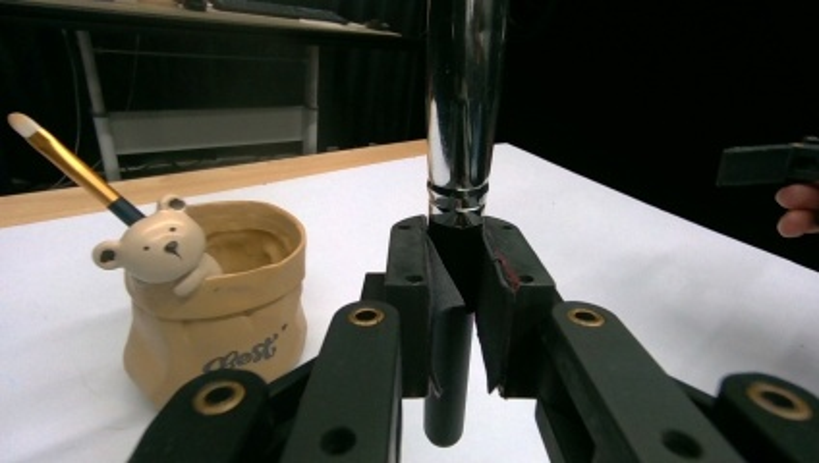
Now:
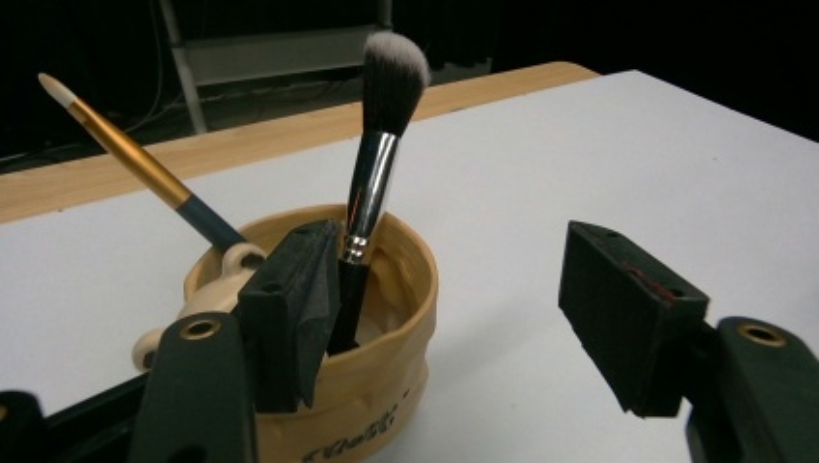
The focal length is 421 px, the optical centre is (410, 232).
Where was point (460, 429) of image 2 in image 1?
hidden
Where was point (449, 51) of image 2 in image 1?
[373, 130]
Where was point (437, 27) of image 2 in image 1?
[360, 111]
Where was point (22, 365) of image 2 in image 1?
out of view
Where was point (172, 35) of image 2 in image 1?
[96, 106]
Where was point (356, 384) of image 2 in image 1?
[243, 300]
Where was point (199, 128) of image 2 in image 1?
hidden
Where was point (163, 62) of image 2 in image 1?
[82, 130]
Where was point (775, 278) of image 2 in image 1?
[580, 278]
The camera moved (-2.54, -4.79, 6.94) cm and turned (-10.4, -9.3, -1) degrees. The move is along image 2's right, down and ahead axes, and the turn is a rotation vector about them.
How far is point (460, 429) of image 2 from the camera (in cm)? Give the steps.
Match in image 1: hidden, so can't triangulate
Depth by eye ≈ 17.3 cm
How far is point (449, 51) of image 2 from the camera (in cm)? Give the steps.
Match in image 1: (373, 130)
Lens distortion: small
Corrected for the turn = (373, 130) rotated by (10.4, 9.3, 1) degrees = (444, 44)
Disparity in y = 44 - 51 = -7 px, too small to triangulate
Depth by eye ≈ 211.8 cm
